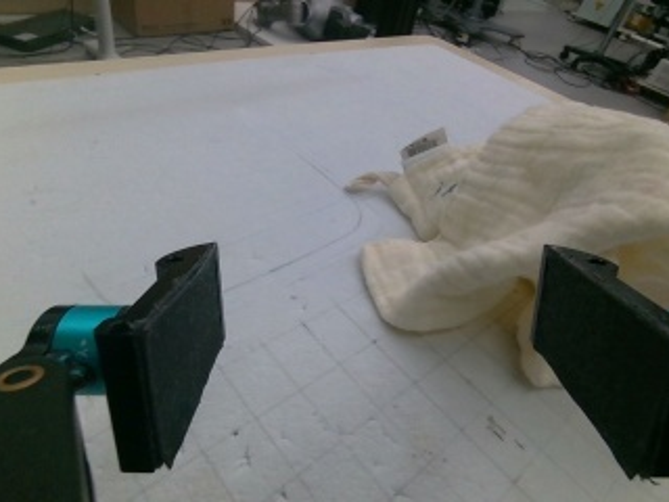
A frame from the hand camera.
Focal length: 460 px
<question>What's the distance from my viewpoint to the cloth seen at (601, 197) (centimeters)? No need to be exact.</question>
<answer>~17 cm.</answer>
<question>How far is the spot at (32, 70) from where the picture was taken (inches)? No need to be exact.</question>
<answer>~13 in.</answer>
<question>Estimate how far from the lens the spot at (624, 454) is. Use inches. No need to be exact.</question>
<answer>~3 in.</answer>
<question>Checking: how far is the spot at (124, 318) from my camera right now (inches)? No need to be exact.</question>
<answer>~3 in.</answer>
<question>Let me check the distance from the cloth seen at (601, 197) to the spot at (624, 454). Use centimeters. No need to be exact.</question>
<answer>~13 cm.</answer>
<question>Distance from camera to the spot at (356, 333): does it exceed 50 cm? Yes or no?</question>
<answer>No.</answer>
